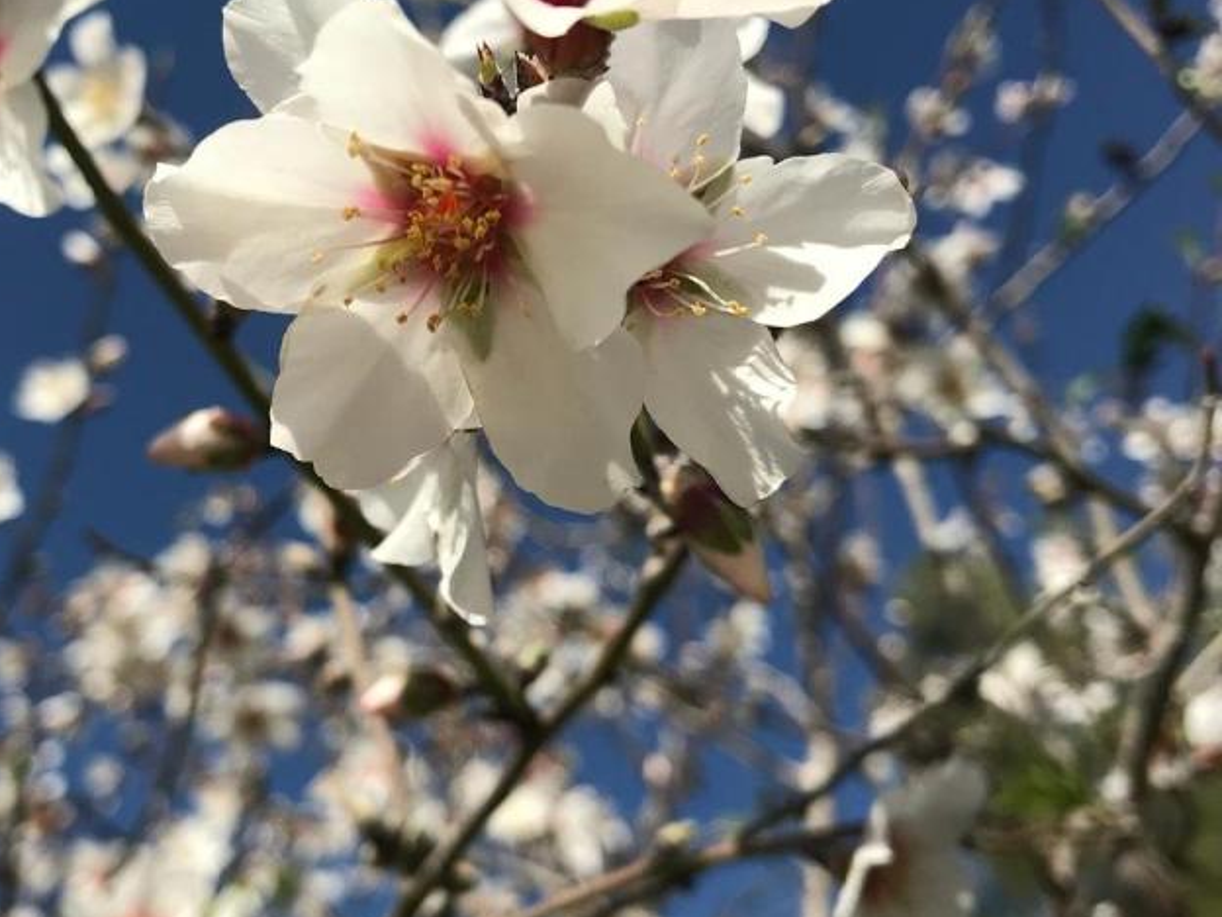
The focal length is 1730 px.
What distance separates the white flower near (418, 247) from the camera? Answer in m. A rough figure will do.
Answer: 0.13 metres
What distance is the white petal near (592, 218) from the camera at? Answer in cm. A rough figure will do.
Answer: 11 centimetres
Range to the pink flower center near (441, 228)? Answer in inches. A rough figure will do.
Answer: 5 inches
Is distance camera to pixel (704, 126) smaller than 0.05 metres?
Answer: no
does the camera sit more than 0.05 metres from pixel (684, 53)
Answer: yes
